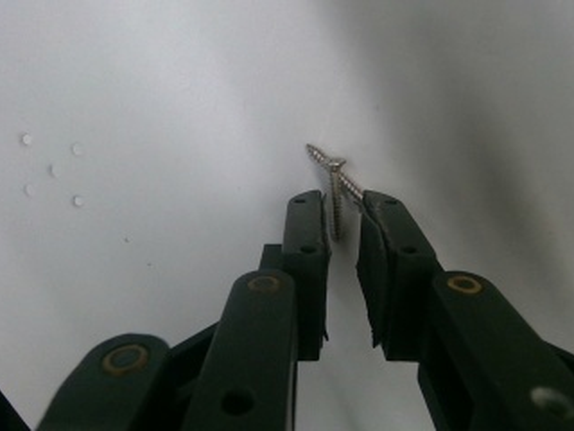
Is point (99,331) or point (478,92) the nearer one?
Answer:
point (478,92)
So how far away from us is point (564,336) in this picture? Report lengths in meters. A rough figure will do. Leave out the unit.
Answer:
0.12
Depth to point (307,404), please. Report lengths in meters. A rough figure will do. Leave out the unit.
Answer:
0.13
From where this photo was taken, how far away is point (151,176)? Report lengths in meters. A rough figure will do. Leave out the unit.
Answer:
0.12
